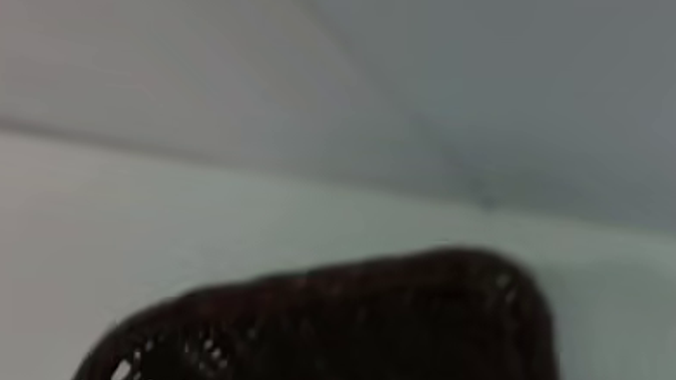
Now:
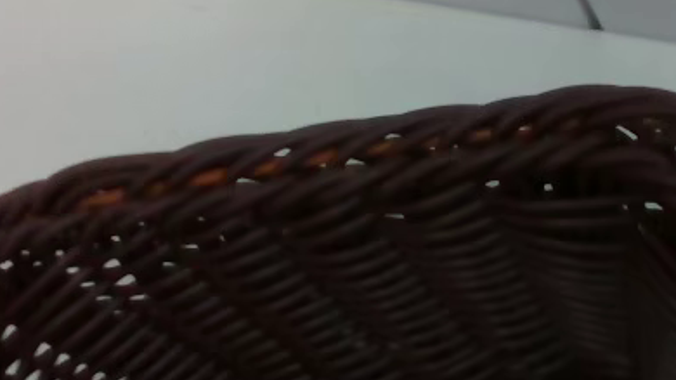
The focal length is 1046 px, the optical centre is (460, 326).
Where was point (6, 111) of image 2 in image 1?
[118, 262]
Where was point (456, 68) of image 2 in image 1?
[410, 228]
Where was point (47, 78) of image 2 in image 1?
[147, 239]
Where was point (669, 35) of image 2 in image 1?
[534, 207]
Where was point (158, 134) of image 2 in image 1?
[221, 274]
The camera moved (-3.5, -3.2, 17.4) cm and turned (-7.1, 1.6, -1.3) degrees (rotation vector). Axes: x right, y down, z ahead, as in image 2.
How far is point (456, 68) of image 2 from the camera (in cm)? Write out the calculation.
Same point in image 1: (410, 228)
Lens distortion: small
Without the rotation = (410, 228) rotated by (7.1, -1.6, 1.3) degrees = (383, 93)
Disparity in x = 383 - 456 = -73 px
Pixels from centre = 383 - 460 = -77 px
Depth = (focal length * move right - pixels from centre * move ahead) / disparity = (1046 * (-3.5) - (-77) * 17.4) / (-73) = (-3661 - (-1339.8)) / (-73) = -2321.2 / (-73) = 31.8 cm
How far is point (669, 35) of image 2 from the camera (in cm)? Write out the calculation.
Same point in image 1: (534, 207)
Lens distortion: small
Without the rotation = (534, 207) rotated by (7.1, -1.6, 1.3) degrees = (510, 75)
Disparity in x = 510 - 669 = -159 px
Pixels from centre = 510 - 460 = 50 px
Depth = (focal length * move right - pixels from centre * move ahead) / disparity = (1046 * (-3.5) - 50 * 17.4) / (-159) = (-3661 - 870) / (-159) = -4531 / (-159) = 28.5 cm
